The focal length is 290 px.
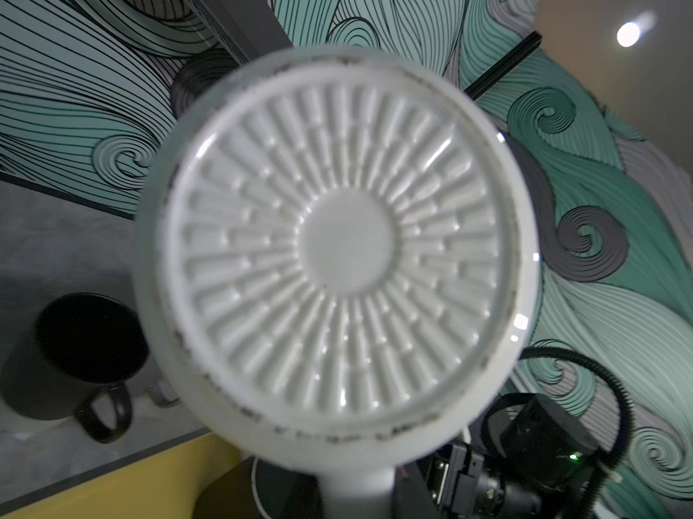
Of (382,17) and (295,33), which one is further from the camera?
(382,17)

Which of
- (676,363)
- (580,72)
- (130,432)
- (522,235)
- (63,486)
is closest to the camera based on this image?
(522,235)

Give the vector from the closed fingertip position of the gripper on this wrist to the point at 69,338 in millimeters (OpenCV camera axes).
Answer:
(-273, 19, 201)

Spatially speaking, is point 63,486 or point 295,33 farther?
point 295,33

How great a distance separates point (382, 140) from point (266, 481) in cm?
7.8

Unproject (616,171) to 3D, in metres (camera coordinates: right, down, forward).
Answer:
(0.619, -0.189, 0.653)

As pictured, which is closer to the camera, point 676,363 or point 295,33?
point 295,33

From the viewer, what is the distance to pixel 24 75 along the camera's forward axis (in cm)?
36.8

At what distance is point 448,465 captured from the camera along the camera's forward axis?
0.232 ft

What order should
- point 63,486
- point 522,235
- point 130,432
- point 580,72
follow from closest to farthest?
1. point 522,235
2. point 63,486
3. point 130,432
4. point 580,72

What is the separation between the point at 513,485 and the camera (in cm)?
26.0

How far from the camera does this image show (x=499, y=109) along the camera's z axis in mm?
776

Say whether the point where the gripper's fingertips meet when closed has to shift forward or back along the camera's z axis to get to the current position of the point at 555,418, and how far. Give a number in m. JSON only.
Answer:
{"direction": "forward", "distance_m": 0.158}

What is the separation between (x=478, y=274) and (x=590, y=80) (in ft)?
3.078

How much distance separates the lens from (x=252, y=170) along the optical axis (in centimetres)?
6.1

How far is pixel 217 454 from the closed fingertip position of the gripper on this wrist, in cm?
40.9

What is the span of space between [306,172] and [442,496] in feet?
0.258

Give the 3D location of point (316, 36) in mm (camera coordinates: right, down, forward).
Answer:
(-53, -375, 538)

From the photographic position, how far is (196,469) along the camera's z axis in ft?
1.212

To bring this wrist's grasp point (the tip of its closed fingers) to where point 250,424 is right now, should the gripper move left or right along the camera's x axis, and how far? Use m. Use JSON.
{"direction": "left", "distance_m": 0.019}

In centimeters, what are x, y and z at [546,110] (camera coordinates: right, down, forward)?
(50.7, -35.2, 72.9)

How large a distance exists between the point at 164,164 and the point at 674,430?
0.922m

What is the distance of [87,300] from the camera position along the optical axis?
28.6 cm

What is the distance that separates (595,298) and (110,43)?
0.960 metres

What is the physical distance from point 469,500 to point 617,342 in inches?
31.39

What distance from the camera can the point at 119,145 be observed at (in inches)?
18.91

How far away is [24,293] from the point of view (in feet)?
1.137
